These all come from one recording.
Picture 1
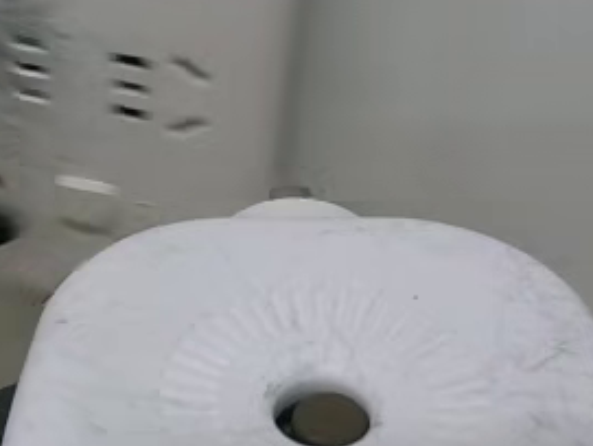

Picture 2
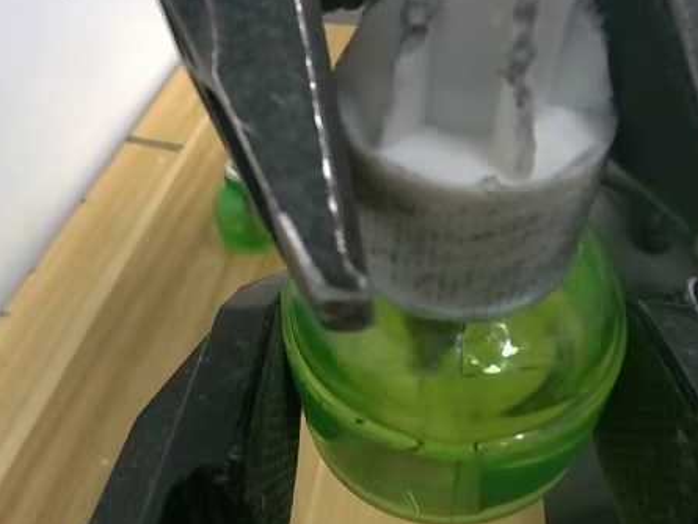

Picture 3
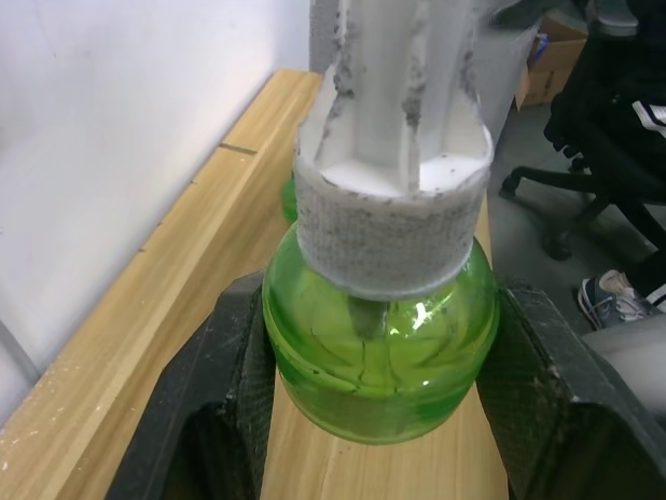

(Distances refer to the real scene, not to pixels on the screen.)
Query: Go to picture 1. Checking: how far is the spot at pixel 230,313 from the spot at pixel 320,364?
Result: 1.0 centimeters
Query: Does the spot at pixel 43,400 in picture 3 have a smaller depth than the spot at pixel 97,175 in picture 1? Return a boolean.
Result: false
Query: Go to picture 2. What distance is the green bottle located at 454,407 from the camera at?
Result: 6.2 centimeters
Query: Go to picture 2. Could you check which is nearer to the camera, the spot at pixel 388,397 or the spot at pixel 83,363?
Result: the spot at pixel 388,397
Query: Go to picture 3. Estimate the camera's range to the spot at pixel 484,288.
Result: 7.1 centimeters
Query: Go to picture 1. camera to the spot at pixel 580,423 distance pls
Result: 7.0 centimeters
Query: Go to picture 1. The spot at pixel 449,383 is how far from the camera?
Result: 7.2 centimeters
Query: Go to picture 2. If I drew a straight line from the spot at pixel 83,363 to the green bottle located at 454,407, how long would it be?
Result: 30.4 centimeters
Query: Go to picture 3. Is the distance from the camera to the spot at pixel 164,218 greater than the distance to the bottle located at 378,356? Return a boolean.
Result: true
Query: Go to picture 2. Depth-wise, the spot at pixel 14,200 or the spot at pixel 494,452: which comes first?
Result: the spot at pixel 494,452
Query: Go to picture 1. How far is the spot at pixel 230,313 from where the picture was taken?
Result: 7.8 centimeters
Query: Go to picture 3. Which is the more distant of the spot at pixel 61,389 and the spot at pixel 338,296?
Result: the spot at pixel 61,389
